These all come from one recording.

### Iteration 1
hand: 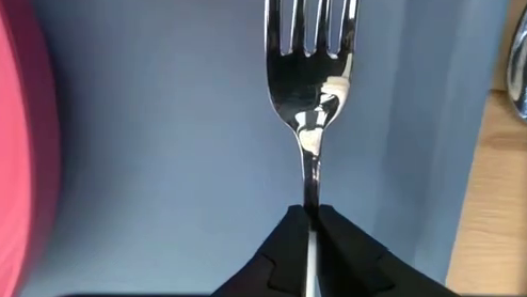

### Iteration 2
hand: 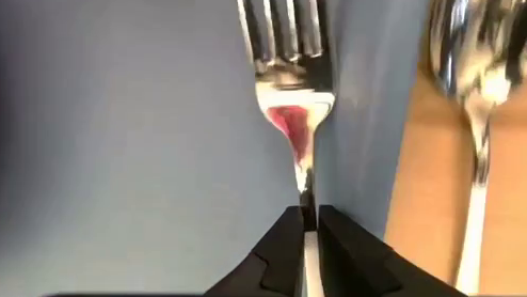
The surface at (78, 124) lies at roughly fourteen centimetres from the camera.
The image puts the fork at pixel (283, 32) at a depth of ten centimetres.
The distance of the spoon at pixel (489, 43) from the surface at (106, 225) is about sixteen centimetres.
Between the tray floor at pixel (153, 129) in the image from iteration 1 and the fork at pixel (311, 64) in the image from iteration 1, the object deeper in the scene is the tray floor.
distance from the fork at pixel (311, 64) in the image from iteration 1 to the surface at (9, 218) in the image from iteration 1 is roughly sixteen centimetres
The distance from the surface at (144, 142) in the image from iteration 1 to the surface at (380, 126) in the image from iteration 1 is ten centimetres.
